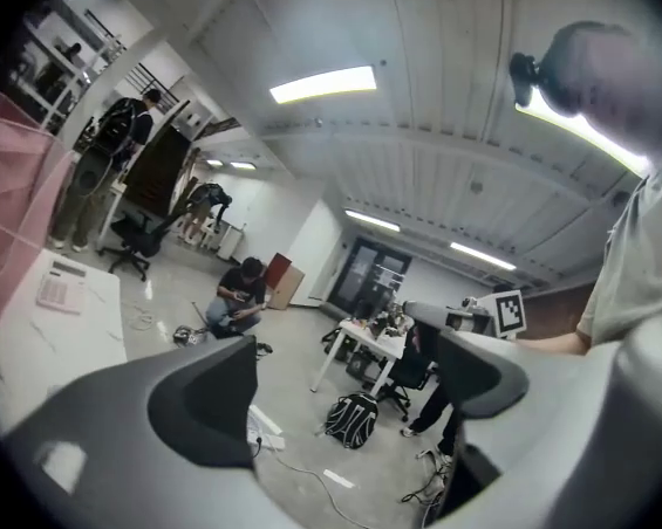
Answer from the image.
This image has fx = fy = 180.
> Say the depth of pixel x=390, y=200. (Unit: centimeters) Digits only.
315.2
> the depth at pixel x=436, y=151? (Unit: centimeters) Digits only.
143.2
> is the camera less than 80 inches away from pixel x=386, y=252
no
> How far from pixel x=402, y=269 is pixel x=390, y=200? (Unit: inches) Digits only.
86.8
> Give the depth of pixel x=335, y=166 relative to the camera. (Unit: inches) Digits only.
116.6
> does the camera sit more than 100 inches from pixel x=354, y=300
yes
